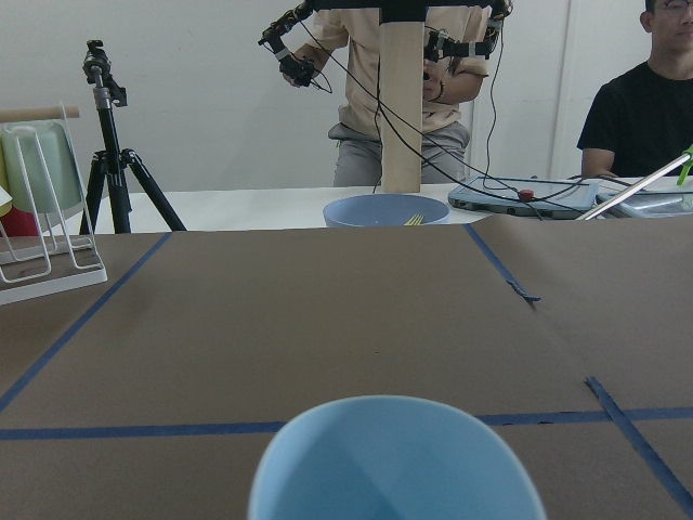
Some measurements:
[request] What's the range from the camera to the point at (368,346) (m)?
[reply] Estimated at 0.40 meters.
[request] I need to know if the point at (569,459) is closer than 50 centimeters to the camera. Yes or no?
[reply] Yes.
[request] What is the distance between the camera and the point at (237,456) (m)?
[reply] It's roughly 0.29 meters from the lens.
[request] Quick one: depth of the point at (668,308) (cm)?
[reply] 44 centimeters, roughly.
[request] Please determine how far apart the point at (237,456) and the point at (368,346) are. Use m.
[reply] Just about 0.14 meters.
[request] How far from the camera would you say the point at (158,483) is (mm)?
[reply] It's 273 millimeters away.
